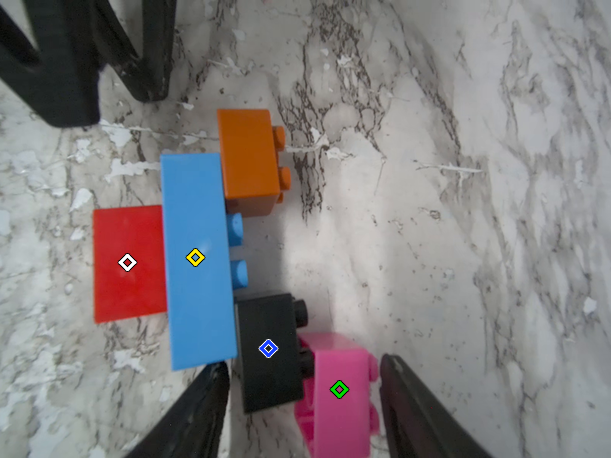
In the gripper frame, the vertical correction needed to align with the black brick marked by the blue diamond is 19 mm up.
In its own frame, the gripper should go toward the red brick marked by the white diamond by 52 mm left and 45 mm up.
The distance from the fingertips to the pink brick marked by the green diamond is 20 mm.
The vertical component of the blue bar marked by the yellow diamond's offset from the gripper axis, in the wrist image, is 44 mm up.
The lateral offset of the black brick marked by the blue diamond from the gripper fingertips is 10 mm left.
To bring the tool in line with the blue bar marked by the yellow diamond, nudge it left.
